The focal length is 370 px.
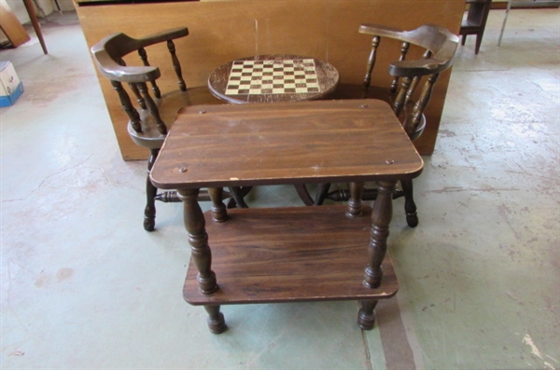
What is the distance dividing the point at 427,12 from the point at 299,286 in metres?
1.54

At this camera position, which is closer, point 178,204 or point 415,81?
point 415,81

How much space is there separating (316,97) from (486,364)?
1164 millimetres

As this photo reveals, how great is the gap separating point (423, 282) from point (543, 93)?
2.56 meters

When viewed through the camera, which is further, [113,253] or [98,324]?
[113,253]

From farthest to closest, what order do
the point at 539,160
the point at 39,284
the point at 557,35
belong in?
1. the point at 557,35
2. the point at 539,160
3. the point at 39,284

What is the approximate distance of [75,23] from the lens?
18.0ft

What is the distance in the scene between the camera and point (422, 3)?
188 cm

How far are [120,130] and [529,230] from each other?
2.35 m

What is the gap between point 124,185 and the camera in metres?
2.22

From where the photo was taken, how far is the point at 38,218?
1996 mm

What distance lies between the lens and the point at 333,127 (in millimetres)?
1188

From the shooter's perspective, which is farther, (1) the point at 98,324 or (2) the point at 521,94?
(2) the point at 521,94

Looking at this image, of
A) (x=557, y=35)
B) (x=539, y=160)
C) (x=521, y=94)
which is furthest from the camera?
(x=557, y=35)

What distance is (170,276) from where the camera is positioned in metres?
1.65

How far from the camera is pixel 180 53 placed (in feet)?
6.75

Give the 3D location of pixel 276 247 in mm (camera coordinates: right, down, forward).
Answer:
(-13, 244, 1447)

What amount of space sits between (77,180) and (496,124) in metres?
2.89

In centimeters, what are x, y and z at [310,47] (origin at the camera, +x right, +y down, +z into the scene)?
(17, -75, 204)

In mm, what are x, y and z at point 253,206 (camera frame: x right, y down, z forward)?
(-145, 117, 2031)

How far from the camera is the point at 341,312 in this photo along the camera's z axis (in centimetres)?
148

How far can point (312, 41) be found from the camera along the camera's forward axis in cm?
202

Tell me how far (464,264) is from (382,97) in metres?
0.87
